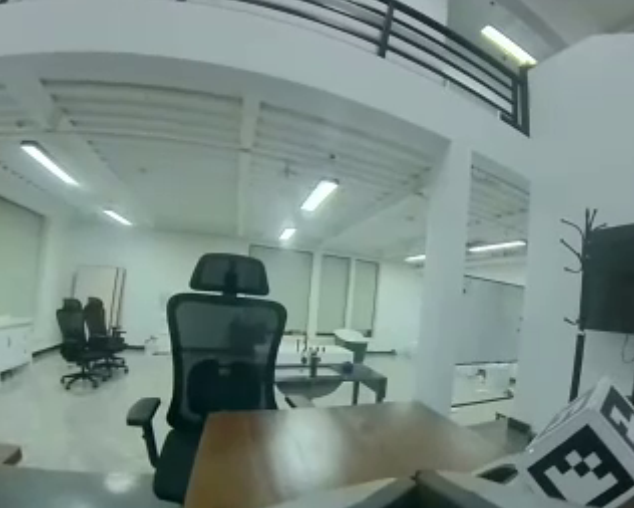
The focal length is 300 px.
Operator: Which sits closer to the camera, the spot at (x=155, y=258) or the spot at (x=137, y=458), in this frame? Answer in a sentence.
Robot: Looking at the spot at (x=155, y=258) and the spot at (x=137, y=458), what sits nearer the lens is the spot at (x=137, y=458).
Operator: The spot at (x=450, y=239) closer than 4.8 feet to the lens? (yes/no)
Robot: No
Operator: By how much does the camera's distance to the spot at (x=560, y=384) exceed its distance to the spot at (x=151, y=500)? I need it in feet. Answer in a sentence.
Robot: Behind the spot at (x=151, y=500), at a greater camera distance, sits the spot at (x=560, y=384), by 0.8 feet.
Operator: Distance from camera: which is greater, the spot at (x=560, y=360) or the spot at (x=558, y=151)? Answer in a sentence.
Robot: Comparing the spot at (x=558, y=151) and the spot at (x=560, y=360), the more distant object is the spot at (x=558, y=151).
